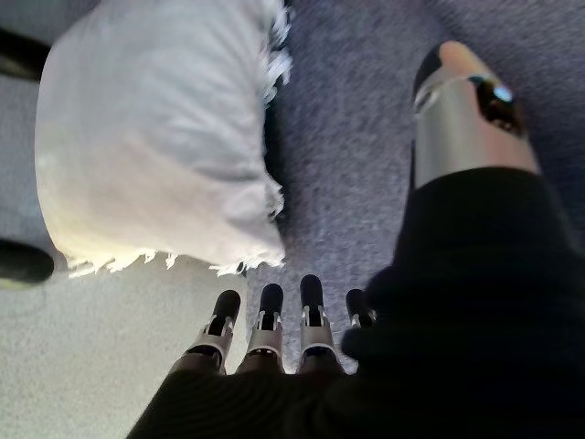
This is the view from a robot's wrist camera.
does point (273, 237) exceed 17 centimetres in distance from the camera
Yep
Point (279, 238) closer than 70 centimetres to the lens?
Yep
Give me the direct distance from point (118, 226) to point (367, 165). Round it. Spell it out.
Twenty-nine centimetres
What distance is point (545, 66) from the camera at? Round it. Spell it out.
Fifty-two centimetres
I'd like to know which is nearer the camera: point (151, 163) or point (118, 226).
Point (151, 163)
